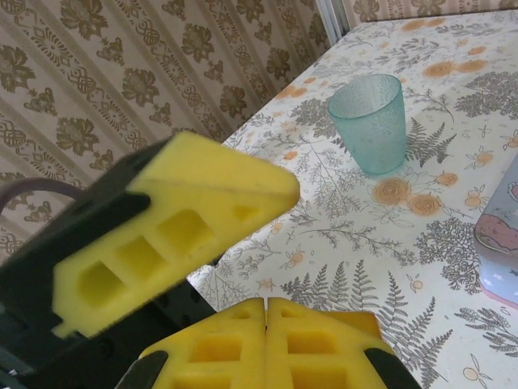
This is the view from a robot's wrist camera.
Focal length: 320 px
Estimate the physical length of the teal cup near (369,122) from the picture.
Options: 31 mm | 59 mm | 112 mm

112 mm

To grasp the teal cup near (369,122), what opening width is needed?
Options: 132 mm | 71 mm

71 mm

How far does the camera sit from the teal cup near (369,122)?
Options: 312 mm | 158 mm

312 mm

